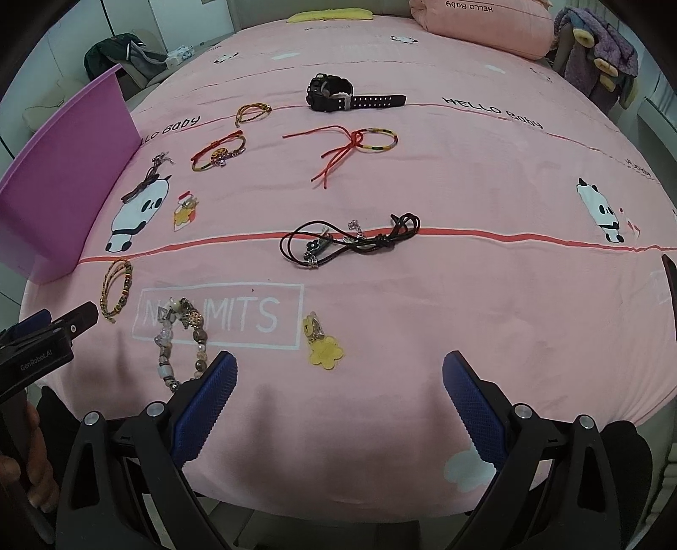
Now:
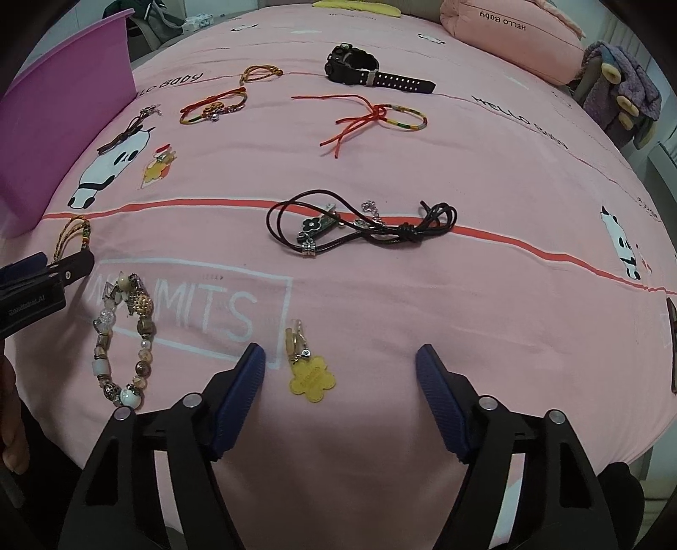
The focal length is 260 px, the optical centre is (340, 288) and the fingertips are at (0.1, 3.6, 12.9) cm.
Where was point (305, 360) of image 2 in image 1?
[320, 339]
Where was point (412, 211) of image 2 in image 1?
[388, 223]
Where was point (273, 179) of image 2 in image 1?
[280, 213]
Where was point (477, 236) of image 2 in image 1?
[440, 233]
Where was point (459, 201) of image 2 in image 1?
[425, 207]
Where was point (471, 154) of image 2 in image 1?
[439, 161]
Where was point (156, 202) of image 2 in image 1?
[192, 241]
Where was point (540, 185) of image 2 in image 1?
[507, 175]
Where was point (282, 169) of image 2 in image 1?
[285, 205]
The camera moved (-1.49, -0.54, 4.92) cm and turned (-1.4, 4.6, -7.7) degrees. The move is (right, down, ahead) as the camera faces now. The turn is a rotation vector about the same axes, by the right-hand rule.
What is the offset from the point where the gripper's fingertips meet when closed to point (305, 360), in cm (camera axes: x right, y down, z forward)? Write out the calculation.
Same point in image 1: (320, 339)
Lens distortion: small
Corrected for the turn = (320, 339) rotated by (1.4, -4.6, 7.7) degrees = (293, 328)
Shift in y = 328 - 360 = -32 px
Pixels from centre = 328 - 288 = 40 px
Depth = (focal length * move down - pixels from centre * move ahead) / shift = (260 * (-0.54) - 40 * 4.92) / (-32) = (-140.4 - 196.8) / (-32) = -337.2 / (-32) = 10.5 cm
Right of the camera = (x - centre x) * depth / focal length = (305 - 340) * 10.5 / 260 = -1.4 cm
Down from the camera = (y - centre y) * depth / focal length = (360 - 288) * 10.5 / 260 = 2.9 cm
From the fingertips = (right, down, depth) - fingertips = (-1.4, 2.9, 10.5) - (0.1, 3.6, 12.9) = (-1.5, -0.7, -2.4) cm
Is that point where the fingertips would close? maybe
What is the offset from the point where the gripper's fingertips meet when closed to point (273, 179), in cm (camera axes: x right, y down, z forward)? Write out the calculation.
Same point in image 1: (280, 213)
Lens distortion: too large to triangulate
Depth ~ 14.7 cm
Right of the camera ~ -4.2 cm
Down from the camera ~ -6.7 cm
From the fingertips = (right, down, depth) - fingertips = (-4.2, -6.7, 14.7) - (0.1, 3.6, 12.9) = (-4.3, -10.3, 1.8) cm
Is that point where the fingertips would close? no
